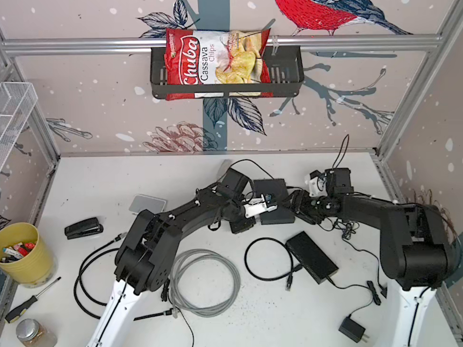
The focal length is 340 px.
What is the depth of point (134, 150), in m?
1.27
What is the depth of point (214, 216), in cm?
78.0
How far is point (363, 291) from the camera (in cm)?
90.6
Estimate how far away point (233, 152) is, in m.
1.28
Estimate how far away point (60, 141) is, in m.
1.23
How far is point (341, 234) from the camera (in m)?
1.02
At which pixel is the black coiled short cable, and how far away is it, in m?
(289, 277), 0.929 m
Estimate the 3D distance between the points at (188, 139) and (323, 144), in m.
0.49
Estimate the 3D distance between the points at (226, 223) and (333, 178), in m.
0.30
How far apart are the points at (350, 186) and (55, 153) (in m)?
0.99
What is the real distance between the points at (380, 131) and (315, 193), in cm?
44.4
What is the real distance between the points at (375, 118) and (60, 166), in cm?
110.1
